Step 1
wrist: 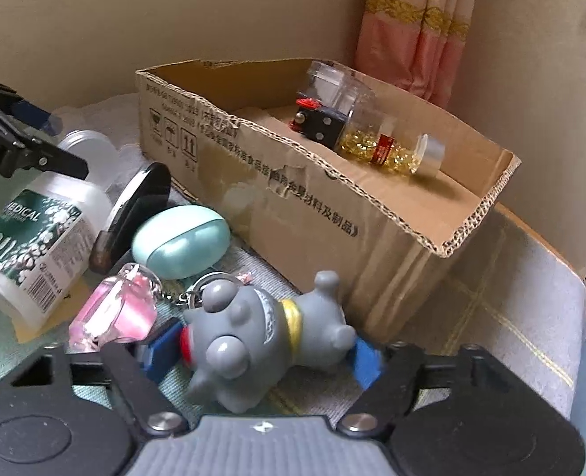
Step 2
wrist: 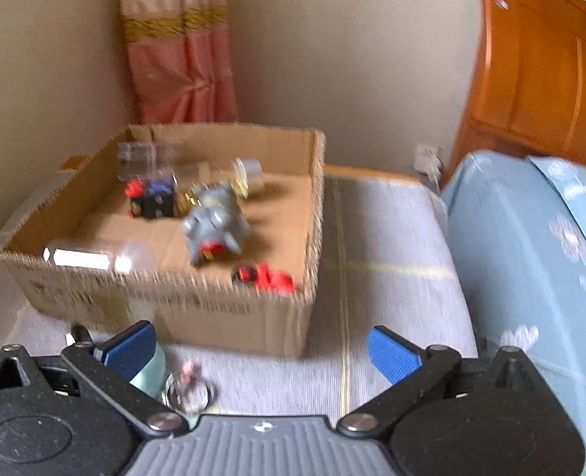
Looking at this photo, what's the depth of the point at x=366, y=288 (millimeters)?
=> The point at x=366, y=288 sits 291 millimeters from the camera.
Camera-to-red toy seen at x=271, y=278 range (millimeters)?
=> The estimated depth of the red toy seen at x=271, y=278 from the camera is 241 millimeters.
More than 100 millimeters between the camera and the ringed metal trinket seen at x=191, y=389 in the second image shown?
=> yes
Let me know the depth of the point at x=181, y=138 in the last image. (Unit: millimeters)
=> The photo places the point at x=181, y=138 in the last image at a depth of 376 millimeters.
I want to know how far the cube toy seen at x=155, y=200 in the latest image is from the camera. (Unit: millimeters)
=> The photo places the cube toy seen at x=155, y=200 in the latest image at a depth of 301 millimeters.
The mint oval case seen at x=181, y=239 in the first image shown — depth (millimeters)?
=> The mint oval case seen at x=181, y=239 in the first image shown lies at roughly 168 millimeters from the camera.
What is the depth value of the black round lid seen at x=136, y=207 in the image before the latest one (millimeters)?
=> Looking through the camera, the black round lid seen at x=136, y=207 in the image before the latest one is about 173 millimeters away.
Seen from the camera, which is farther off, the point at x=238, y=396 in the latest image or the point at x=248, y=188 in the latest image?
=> Between the point at x=238, y=396 in the latest image and the point at x=248, y=188 in the latest image, the more distant from the lens is the point at x=248, y=188 in the latest image.
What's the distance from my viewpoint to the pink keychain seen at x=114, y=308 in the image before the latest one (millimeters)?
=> From where the picture was taken, the pink keychain seen at x=114, y=308 in the image before the latest one is about 118 millimeters away.
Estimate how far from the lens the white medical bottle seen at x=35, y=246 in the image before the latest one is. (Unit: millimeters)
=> The distance from the camera to the white medical bottle seen at x=35, y=246 in the image before the latest one is 121 millimeters.
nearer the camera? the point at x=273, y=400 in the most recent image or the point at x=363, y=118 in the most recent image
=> The point at x=273, y=400 in the most recent image and the point at x=363, y=118 in the most recent image differ in depth, and the closer of them is the point at x=273, y=400 in the most recent image.
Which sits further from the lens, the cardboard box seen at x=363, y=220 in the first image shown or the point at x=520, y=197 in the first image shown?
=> Out of the point at x=520, y=197 in the first image shown and the cardboard box seen at x=363, y=220 in the first image shown, the one further from the camera is the point at x=520, y=197 in the first image shown.
